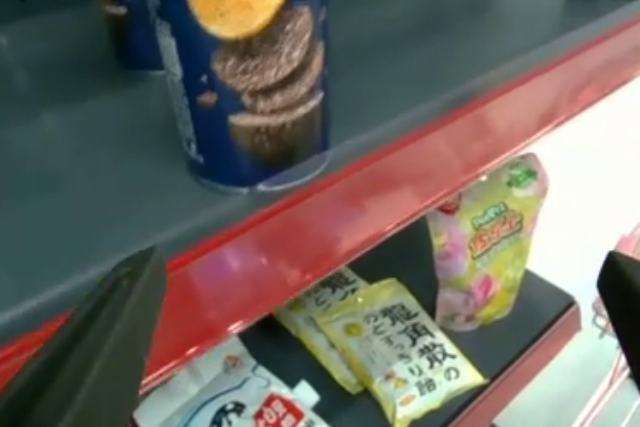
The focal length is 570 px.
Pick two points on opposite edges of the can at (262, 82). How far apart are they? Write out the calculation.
Actual size ≈ 6.2 cm
Endpoints: (169, 84), (325, 81)
Apparent size = sqrt((325 - 169)^2 + (84 - 81)^2) = 156 px
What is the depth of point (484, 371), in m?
0.679
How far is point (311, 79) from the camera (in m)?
0.220
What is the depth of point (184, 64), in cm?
21.3
